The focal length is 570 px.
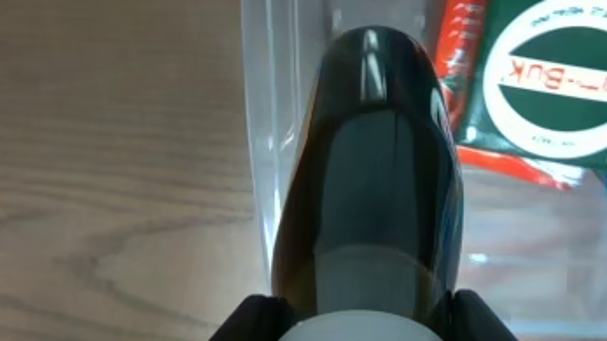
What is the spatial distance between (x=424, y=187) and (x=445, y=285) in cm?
1.8

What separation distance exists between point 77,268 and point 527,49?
0.255 meters

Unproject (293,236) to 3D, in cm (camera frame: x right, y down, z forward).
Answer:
(-0.2, 1.1, 10.0)

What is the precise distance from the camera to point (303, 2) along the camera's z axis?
238 mm

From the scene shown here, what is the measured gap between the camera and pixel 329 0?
0.236m

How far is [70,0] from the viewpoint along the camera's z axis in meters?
0.251

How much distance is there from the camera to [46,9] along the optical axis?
10.00 inches

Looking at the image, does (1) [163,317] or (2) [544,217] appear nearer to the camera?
(2) [544,217]

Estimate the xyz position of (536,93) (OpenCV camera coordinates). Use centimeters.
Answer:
(7.4, -2.4, 17.4)

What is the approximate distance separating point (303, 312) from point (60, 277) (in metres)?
0.269

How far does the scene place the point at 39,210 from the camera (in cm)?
30.2

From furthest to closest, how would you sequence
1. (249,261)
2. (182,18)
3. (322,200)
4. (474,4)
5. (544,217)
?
(249,261) > (544,217) > (182,18) > (474,4) > (322,200)

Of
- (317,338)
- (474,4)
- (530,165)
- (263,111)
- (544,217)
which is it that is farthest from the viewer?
(544,217)

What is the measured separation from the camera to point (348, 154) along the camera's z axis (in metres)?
0.106

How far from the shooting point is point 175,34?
0.825 feet

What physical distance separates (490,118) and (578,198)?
11.0 centimetres

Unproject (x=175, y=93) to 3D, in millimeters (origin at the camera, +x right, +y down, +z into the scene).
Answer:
(-58, -36, 264)

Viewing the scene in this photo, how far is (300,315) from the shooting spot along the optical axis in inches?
3.38

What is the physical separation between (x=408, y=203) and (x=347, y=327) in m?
0.029

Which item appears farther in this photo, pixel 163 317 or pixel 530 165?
pixel 163 317

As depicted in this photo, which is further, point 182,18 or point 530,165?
point 182,18

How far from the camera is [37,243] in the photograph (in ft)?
1.023

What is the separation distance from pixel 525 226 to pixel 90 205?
21.7 centimetres
